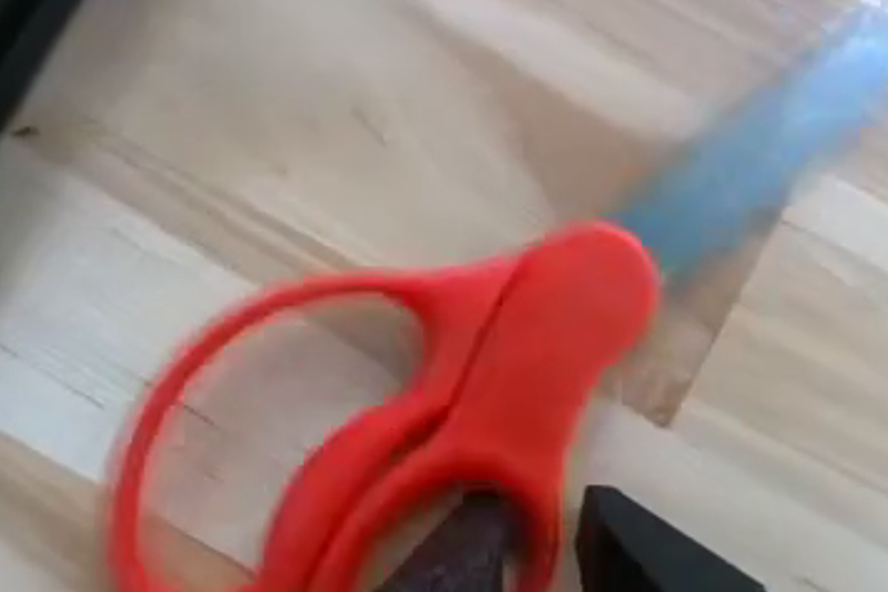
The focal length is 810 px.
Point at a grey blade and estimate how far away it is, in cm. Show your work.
Position in the image: (715, 197)
Opposite edges: (743, 104), (802, 171)
Span in the image = √((802 - 743)² + (171 - 104)²) = 89 px
Physical span ≈ 1.2 cm
Distance = focal length × physical span / span in the image = 810 × 1.2 / 89 = 10.9 cm
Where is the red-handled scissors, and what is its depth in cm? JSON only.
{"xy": [538, 314], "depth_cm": 9.6}
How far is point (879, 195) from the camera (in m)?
0.11
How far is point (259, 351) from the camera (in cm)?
10.5
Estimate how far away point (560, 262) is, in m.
0.10
